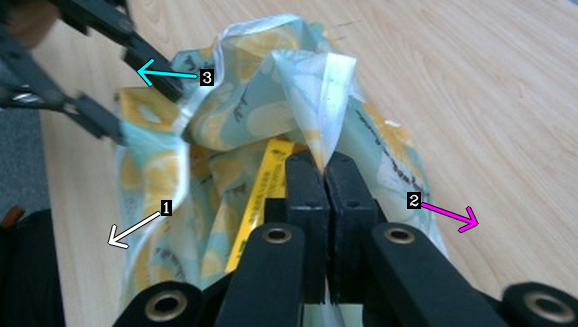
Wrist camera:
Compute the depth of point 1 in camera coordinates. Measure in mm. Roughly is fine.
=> roughly 237 mm
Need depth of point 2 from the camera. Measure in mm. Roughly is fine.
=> roughly 257 mm
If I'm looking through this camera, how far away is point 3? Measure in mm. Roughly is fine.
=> roughly 197 mm
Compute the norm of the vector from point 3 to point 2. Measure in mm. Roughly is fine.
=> roughly 249 mm
